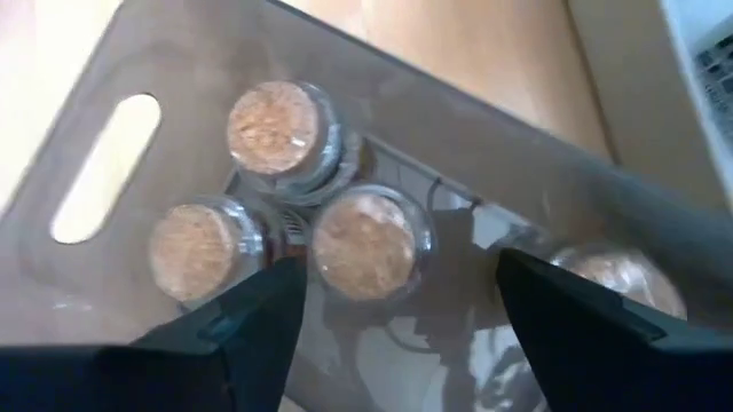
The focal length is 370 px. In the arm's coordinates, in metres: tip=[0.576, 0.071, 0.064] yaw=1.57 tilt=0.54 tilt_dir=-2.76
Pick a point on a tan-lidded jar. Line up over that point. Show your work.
Tan-lidded jar: pixel (372, 239)
Where the gripper would land: (400, 269)
Offset right in the picture: about -0.007 m
Offset up in the picture: about 0.009 m
Picture right, in the arm's axes = (cos(yaw), sin(yaw)) = (cos(1.57), sin(1.57)) = (0.001, 1.000)
Picture up, in the arm's axes = (-sin(yaw), cos(yaw)) = (-1.000, 0.001)
Move = offset right * picture right + offset up * picture up = -0.007 * (0.001, 1.000) + 0.009 * (-1.000, 0.001) = (-0.009, -0.007) m
Goal = tip + move = (0.576, 0.071) + (-0.009, -0.007) = (0.567, 0.064) m
Length of the move = sqrt((-0.009)^2 + (-0.007)^2) = 0.011 m
Lined up before the move (within 0.02 m)? 0.011 < 0.02, so yes
